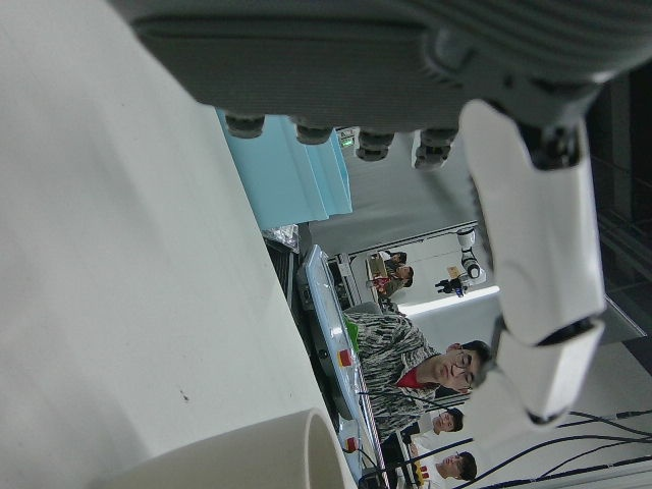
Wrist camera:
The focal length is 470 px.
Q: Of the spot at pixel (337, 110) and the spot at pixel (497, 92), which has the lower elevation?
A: The spot at pixel (337, 110)
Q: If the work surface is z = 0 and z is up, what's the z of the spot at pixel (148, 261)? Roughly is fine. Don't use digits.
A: Zero centimetres
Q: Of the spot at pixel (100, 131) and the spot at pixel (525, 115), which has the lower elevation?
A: The spot at pixel (100, 131)
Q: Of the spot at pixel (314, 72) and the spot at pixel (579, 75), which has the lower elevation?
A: The spot at pixel (314, 72)
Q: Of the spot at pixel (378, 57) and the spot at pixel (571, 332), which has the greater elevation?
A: The spot at pixel (571, 332)
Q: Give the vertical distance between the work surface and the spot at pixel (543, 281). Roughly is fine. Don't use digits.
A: Nineteen centimetres
